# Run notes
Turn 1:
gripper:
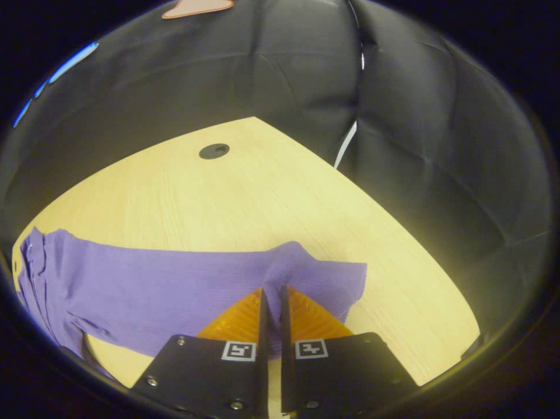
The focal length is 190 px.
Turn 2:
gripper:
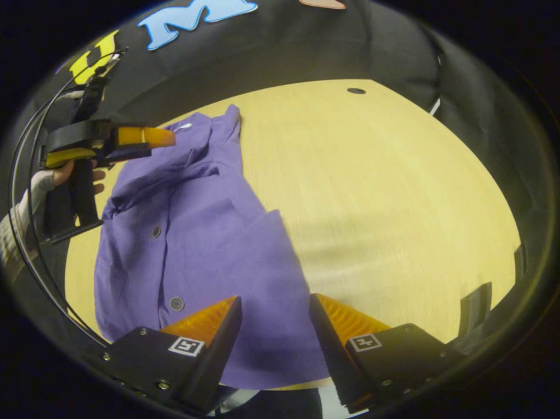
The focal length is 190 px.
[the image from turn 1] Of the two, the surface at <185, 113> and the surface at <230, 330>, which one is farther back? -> The surface at <185, 113>.
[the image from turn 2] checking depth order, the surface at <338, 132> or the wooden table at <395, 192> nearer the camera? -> The wooden table at <395, 192>.
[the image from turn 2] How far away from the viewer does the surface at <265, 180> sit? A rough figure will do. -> Around 11 in.
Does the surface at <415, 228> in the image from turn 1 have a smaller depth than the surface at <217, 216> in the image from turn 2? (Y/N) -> N.
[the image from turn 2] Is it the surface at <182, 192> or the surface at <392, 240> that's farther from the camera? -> The surface at <182, 192>.
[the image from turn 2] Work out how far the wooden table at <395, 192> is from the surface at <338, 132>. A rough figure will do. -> Around 7 in.
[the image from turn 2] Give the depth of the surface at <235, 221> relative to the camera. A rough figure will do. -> Around 9 in.
